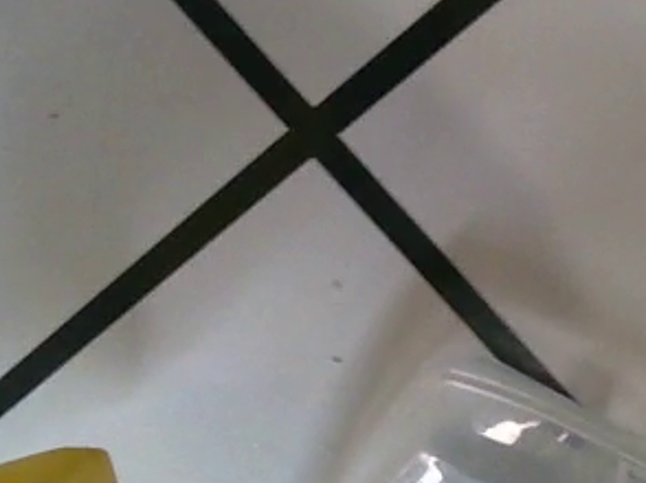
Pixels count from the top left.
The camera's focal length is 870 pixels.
At what distance from the camera does the point at (451, 477) appear? Measure in centimetres.
Answer:
around 10.8 centimetres
Tell me the distance from the camera to the point at (317, 470). Measure in centimetres.
Answer:
around 11.2 centimetres
Are the camera and the point at (627, 299) less than 15 centimetres apart?
Answer:
yep
How far away from the viewer does the point at (75, 66) sit? Measure in centimetres.
Answer:
around 9.9 centimetres
In the actual world, the point at (451, 477) is how far from the point at (627, 299)? Measure in centimetres.
Answer:
around 3.2 centimetres
What distance is the point at (627, 148) from the camera at? Measure in centimetres.
Answer:
around 8.7 centimetres
Please tell me the depth of the point at (110, 220) as seen from the camera. Measure in centimetres.
Answer:
around 10.6 centimetres
